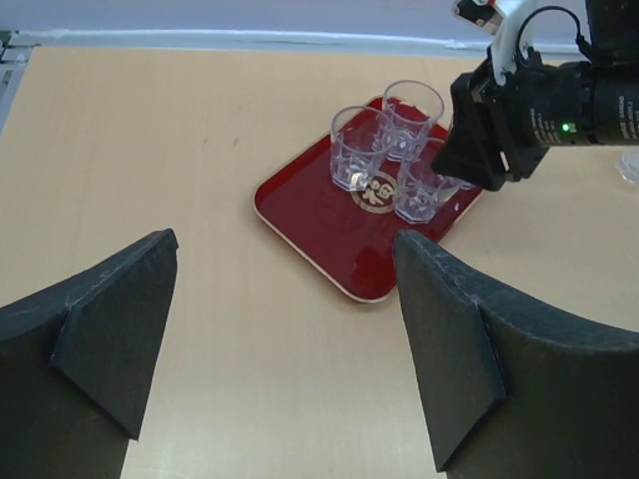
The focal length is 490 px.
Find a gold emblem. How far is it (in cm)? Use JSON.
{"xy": [373, 198], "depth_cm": 51.0}
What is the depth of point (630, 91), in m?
0.306
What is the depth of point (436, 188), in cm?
49.7
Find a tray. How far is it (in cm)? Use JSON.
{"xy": [341, 230], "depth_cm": 48.3}
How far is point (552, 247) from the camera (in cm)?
49.8
